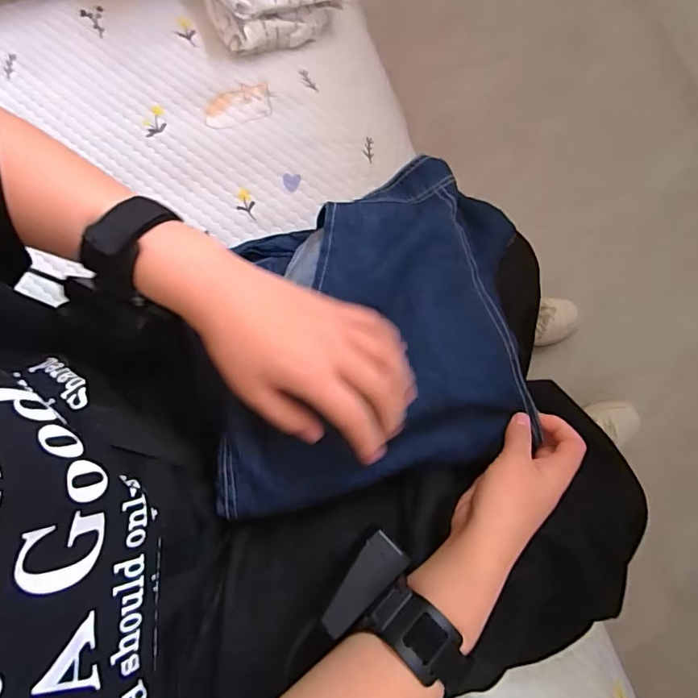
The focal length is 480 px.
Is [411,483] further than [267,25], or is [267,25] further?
[267,25]

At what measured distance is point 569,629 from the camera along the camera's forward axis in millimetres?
403

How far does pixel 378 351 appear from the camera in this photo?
32.9cm

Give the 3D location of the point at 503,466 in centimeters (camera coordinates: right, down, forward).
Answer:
(11.3, 8.6, 35.3)

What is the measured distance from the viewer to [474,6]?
3.792 ft

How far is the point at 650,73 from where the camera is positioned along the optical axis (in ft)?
3.606

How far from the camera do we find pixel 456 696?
42.1 centimetres

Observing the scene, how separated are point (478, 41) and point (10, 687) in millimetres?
1376

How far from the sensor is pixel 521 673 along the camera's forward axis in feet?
1.440

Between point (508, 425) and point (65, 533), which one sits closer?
point (65, 533)

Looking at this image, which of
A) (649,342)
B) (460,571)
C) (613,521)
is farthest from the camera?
(649,342)

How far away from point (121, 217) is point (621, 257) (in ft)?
3.309

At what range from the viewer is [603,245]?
3.358 ft

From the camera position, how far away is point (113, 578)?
267 millimetres

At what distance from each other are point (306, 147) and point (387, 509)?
41.3 cm

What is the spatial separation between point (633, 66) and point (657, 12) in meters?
0.154

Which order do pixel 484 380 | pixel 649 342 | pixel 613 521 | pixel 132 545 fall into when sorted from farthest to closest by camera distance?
1. pixel 649 342
2. pixel 613 521
3. pixel 484 380
4. pixel 132 545

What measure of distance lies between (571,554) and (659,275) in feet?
2.625

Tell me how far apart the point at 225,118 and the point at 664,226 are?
923 millimetres

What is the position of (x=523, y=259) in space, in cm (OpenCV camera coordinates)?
(18.2, -9.4, 50.2)

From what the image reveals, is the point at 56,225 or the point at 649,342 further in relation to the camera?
the point at 649,342

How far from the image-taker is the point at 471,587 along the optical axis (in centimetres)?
30.8

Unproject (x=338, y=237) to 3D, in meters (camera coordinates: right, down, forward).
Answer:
(-0.008, -0.092, 0.396)
